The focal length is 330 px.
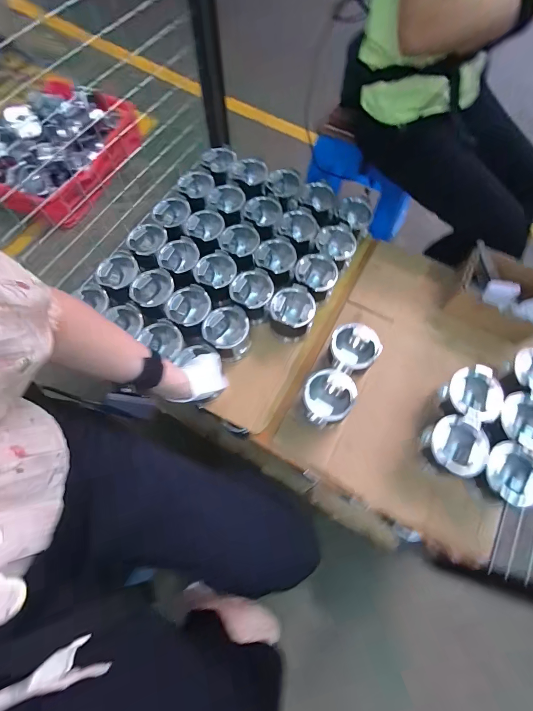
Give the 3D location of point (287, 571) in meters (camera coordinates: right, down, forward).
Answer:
(0.037, 0.372, 0.568)

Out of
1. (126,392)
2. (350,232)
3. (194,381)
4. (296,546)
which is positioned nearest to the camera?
(126,392)

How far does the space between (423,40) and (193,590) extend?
1.205 meters

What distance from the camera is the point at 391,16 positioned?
0.610 m

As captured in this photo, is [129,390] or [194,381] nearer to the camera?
[129,390]

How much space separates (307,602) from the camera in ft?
2.973

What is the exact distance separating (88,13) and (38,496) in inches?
29.42

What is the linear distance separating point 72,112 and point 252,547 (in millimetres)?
1621

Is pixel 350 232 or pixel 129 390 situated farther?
pixel 350 232

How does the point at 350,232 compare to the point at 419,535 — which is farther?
the point at 350,232

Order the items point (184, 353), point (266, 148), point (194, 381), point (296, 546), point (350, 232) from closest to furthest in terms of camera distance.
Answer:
1. point (194, 381)
2. point (296, 546)
3. point (184, 353)
4. point (350, 232)
5. point (266, 148)

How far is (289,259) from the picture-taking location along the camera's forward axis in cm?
78.1

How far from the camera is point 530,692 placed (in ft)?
2.845

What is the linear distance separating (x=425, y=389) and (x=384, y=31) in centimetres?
72.6

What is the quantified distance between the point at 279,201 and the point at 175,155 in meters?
0.294

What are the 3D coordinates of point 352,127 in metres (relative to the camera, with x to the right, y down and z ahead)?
(0.219, -0.577, 0.834)

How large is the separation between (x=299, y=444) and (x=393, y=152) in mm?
741

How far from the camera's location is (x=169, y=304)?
2.371ft

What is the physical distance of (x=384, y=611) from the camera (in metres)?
0.860

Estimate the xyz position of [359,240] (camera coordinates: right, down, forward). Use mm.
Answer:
(244, -301, 864)

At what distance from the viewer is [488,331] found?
2.635 feet

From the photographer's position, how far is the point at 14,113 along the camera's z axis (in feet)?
3.968

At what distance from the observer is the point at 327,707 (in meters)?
1.007
